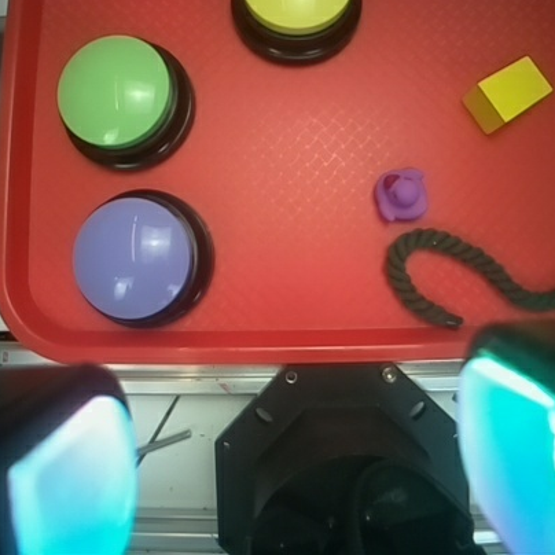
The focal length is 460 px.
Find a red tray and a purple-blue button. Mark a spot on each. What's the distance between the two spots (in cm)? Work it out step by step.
Red tray: pixel (297, 323), depth: about 28.7 cm
Purple-blue button: pixel (138, 258), depth: about 25.2 cm
Gap across the image: about 9.9 cm
Depth gap = 28.7 - 25.2 = 3.5 cm
Total distance = sqrt(gap across the image^2 + depth gap^2) = sqrt(9.9^2 + 3.5^2) = 10.5 cm
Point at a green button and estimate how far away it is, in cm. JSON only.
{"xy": [118, 95], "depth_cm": 26.8}
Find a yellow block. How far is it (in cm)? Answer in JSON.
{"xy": [508, 92], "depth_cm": 28.8}
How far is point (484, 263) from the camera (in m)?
0.288
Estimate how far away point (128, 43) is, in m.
0.271
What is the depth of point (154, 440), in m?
0.294
